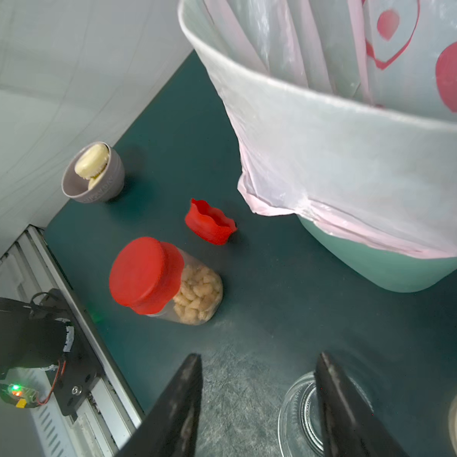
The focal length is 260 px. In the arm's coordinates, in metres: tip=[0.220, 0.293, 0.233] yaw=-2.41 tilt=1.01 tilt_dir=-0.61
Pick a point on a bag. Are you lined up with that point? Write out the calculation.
Bag: at (422, 187)
Spot straight below the gripper: (325, 374)
Offset right in the picture ≈ 0.065 m
Offset up in the picture ≈ 0.052 m
Picture right, in the arm's axes = (cos(yaw), sin(yaw)) = (cos(-2.41), sin(-2.41)) = (-0.744, -0.668)
Picture up, in the arm's axes = (-sin(yaw), cos(yaw)) = (0.668, -0.744)
Move = offset right × picture right + offset up × picture up = 0.065 × (-0.744, -0.668) + 0.052 × (0.668, -0.744) = (-0.014, -0.082) m
Target = tip + move = (0.220, 0.293) + (-0.014, -0.082) = (0.206, 0.211) m
Distance to move = √((-0.014)² + (-0.082)²) = 0.083 m
Lined up (within 0.02 m)? 0.083 ≥ 0.02, so no
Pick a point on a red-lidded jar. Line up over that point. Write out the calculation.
Red-lidded jar: at (163, 283)
Spot straight below the gripper: (325, 374)
Offset right in the picture ≈ -0.131 m
Offset up in the picture ≈ 0.070 m
Picture right, in the arm's axes = (cos(yaw), sin(yaw)) = (cos(-2.41), sin(-2.41)) = (-0.744, -0.668)
Picture up, in the arm's axes = (-sin(yaw), cos(yaw)) = (0.668, -0.744)
Move = offset right × picture right + offset up × picture up = -0.131 × (-0.744, -0.668) + 0.070 × (0.668, -0.744) = (0.144, 0.035) m
Target = tip + move = (0.220, 0.293) + (0.144, 0.035) = (0.364, 0.328) m
Distance to move = √(0.144² + 0.035²) = 0.148 m
Lined up already (within 0.02 m)? 0.148 ≥ 0.02, so no
